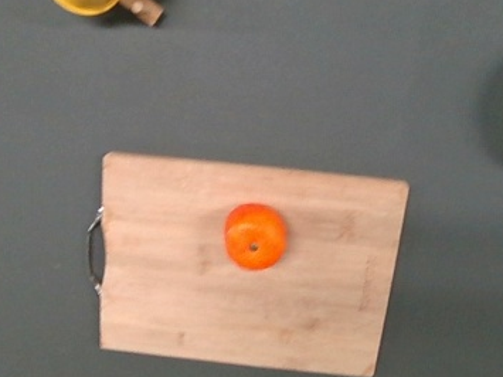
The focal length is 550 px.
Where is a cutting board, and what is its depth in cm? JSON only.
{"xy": [309, 312], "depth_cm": 63.0}
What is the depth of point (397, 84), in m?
0.565
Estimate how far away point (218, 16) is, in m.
0.557
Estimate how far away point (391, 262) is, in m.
0.606
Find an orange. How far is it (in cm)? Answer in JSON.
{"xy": [255, 227], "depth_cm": 55.1}
